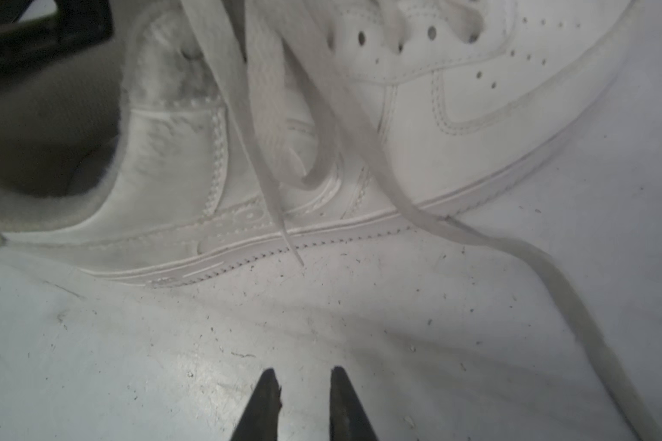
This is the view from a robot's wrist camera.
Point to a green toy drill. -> I can't answer that: there isn't a green toy drill in the photo.
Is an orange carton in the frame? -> no
